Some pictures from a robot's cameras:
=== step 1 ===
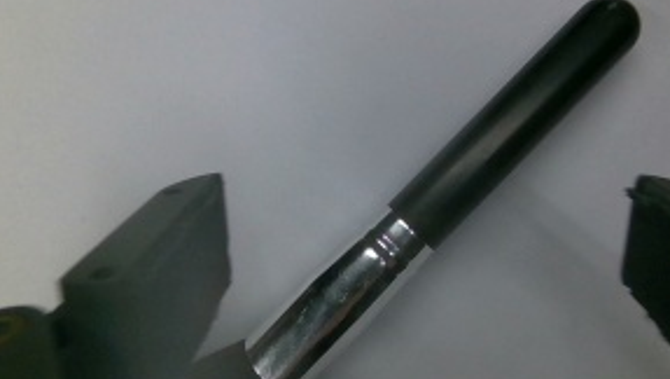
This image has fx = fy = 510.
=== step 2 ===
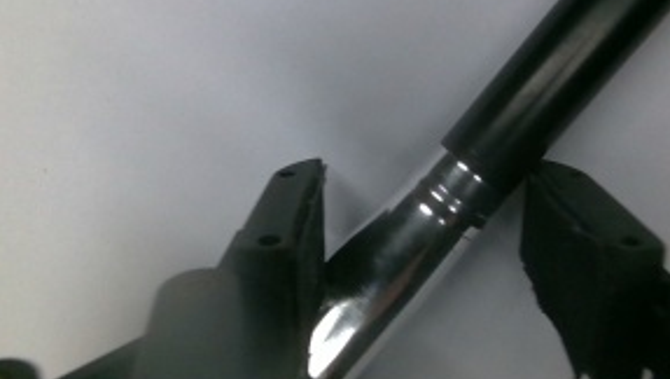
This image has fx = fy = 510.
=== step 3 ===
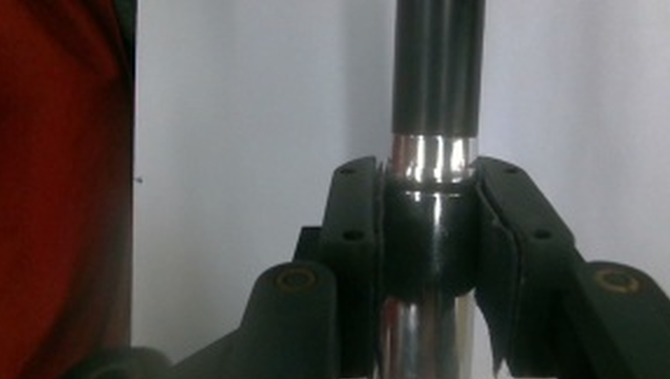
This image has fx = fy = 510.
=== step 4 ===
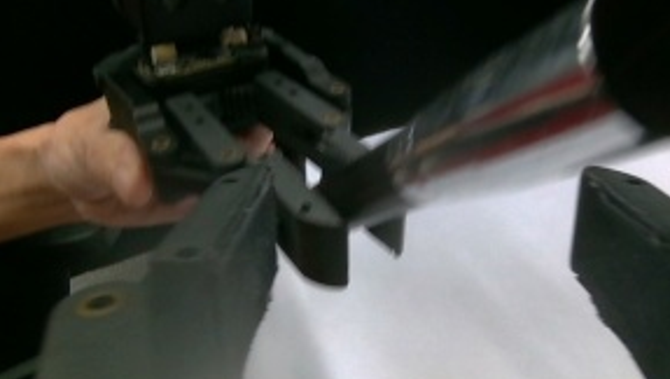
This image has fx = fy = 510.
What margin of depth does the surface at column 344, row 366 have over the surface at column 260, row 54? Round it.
3 inches
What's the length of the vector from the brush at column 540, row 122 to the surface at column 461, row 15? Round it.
32 inches
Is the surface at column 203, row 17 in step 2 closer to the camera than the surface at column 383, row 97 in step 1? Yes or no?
Yes
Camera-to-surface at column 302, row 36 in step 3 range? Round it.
7 inches
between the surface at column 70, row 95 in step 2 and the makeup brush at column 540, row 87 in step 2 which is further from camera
The surface at column 70, row 95 in step 2
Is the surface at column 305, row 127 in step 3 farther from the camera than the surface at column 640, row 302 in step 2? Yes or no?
Yes
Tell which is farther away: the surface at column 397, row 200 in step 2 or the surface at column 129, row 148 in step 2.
The surface at column 129, row 148 in step 2
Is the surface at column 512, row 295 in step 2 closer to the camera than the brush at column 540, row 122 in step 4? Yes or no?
No
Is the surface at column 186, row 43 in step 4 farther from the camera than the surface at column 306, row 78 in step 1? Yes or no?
Yes
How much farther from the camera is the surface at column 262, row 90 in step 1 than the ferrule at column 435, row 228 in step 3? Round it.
3 inches
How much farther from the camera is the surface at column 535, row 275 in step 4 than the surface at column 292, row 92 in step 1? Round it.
5 inches
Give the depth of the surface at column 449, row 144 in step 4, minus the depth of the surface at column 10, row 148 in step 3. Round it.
-6 inches
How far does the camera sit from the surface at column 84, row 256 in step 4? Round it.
14 inches
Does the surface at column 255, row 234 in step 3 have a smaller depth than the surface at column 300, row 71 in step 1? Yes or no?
No
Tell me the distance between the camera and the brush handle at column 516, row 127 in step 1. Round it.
5 inches
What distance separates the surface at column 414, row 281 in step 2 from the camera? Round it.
4 inches
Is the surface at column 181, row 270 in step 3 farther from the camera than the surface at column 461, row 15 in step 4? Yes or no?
No
